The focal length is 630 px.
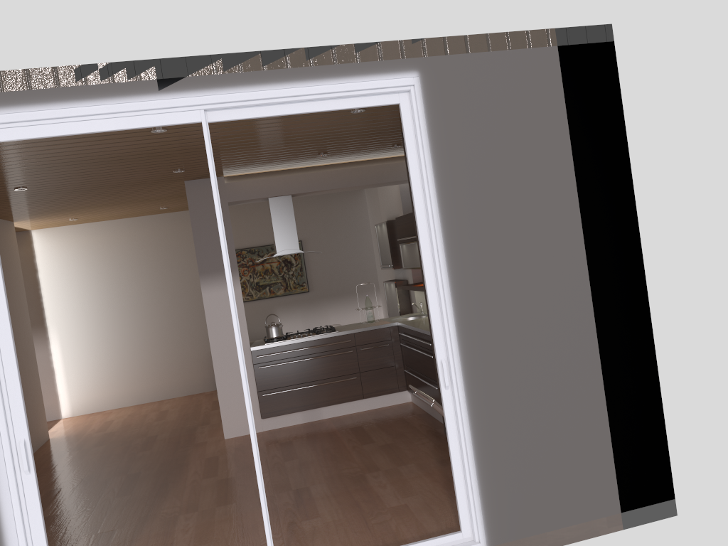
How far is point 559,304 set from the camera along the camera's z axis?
3.56 m

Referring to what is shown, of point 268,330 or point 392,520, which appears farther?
point 268,330

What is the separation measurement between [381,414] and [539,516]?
3.17 m

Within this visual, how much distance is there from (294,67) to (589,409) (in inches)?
98.0

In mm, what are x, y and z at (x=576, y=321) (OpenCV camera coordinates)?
(1210, 277, 3584)

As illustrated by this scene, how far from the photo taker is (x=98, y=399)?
29.7 ft

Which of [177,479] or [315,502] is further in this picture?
[177,479]

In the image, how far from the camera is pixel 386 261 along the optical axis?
313 inches

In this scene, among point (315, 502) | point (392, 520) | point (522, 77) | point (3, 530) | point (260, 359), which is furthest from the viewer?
point (260, 359)

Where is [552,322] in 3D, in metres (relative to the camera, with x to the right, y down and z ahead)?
(1.06, 0.28, 3.55)

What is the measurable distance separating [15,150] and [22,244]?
535 cm

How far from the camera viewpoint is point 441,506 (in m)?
4.10

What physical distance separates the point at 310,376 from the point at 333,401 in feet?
1.22

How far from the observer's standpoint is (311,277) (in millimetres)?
9685

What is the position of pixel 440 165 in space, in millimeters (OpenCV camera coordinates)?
(414, -583, 3414)

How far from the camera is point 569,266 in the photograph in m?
3.58

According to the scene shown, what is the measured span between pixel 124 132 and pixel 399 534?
10.0 feet

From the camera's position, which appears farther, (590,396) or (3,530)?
(590,396)

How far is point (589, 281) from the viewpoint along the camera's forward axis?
360 centimetres

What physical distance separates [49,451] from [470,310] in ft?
19.2

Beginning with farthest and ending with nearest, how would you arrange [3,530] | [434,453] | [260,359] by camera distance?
[260,359], [434,453], [3,530]

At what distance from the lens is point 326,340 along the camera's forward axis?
669cm

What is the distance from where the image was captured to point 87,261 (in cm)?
901
